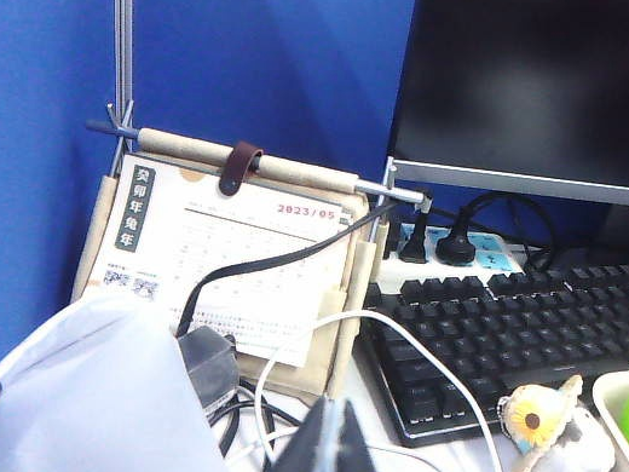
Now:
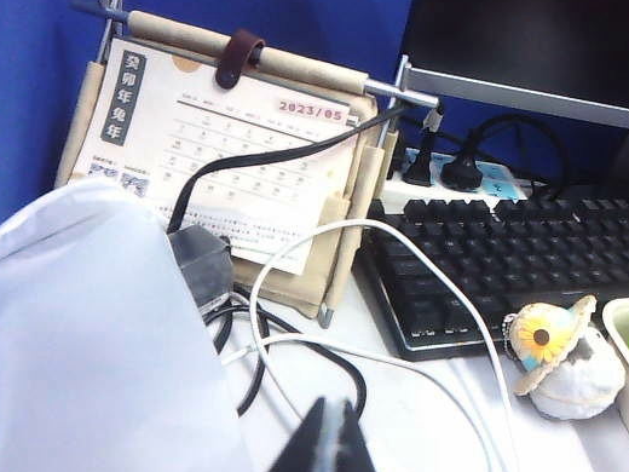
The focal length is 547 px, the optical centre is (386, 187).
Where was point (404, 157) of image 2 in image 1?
[400, 236]
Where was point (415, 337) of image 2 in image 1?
[414, 423]
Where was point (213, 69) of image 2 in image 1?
[216, 178]
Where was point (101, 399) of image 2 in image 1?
out of view
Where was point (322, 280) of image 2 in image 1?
[323, 371]
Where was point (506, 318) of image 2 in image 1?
[500, 401]
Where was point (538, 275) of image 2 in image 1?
[531, 351]
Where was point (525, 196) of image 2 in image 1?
[519, 266]
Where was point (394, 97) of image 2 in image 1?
[383, 195]
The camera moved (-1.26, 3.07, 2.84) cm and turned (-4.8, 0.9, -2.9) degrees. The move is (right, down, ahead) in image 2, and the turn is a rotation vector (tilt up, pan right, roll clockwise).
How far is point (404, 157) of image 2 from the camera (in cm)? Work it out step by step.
Same point in image 1: (400, 236)
Lens distortion: small
Without the rotation = (400, 236) rotated by (4.8, -0.9, 2.9) degrees = (390, 190)
Shift in y = 190 - 157 = 33 px
Pixels from centre = 190 - 187 = 3 px
Depth = (focal length * move down - pixels from centre * move ahead) / shift = (547 * 3.07 - 3 * 2.84) / 33 = (1679.29 - 8.52) / 33 = 1670.77 / 33 = 50.6 cm
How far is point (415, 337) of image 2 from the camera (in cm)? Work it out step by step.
Same point in image 1: (414, 423)
Lens distortion: small
Without the rotation = (414, 423) rotated by (4.8, -0.9, 2.9) degrees = (394, 371)
Shift in y = 371 - 337 = 34 px
Pixels from centre = 371 - 187 = 184 px
Depth = (focal length * move down - pixels from centre * move ahead) / shift = (547 * 3.07 - 184 * 2.84) / 34 = (1679.29 - 522.56) / 34 = 1156.73 / 34 = 34.0 cm
